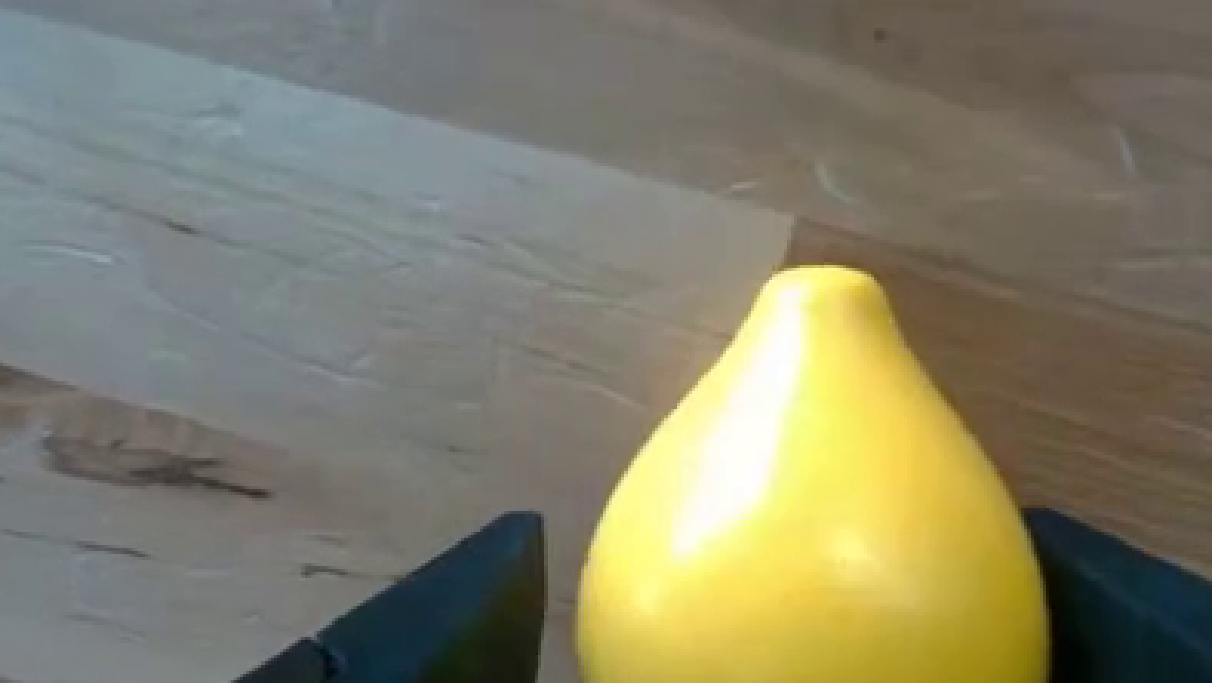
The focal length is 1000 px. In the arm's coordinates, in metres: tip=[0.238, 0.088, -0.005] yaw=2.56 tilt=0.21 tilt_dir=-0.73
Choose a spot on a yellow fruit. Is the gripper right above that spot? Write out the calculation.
Yellow fruit: pixel (810, 632)
Going straight down, the gripper lands at: (792, 540)
Error right in the image: about 0.005 m
Error up in the image: about 0.008 m, after correcting for the viewing angle (in raw pixels, the point is below the landing spot)
Image right, in the arm's axes = (cos(yaw), sin(yaw)) = (cos(2.56), sin(2.56)) = (-0.836, 0.549)
Image up, in the arm's axes = (-sin(yaw), cos(yaw)) = (-0.549, -0.836)
Move = error right * image right + error up * image up = 0.005 * (-0.836, 0.549) + 0.008 * (-0.549, -0.836) = (-0.009, -0.004) m
New position = tip + move = (0.238, 0.088) + (-0.009, -0.004) = (0.229, 0.084) m
Length of the move = sqrt((-0.009)^2 + (-0.004)^2) = 0.010 m
Lined up (within 0.02 m)? 0.010 < 0.02, so yes
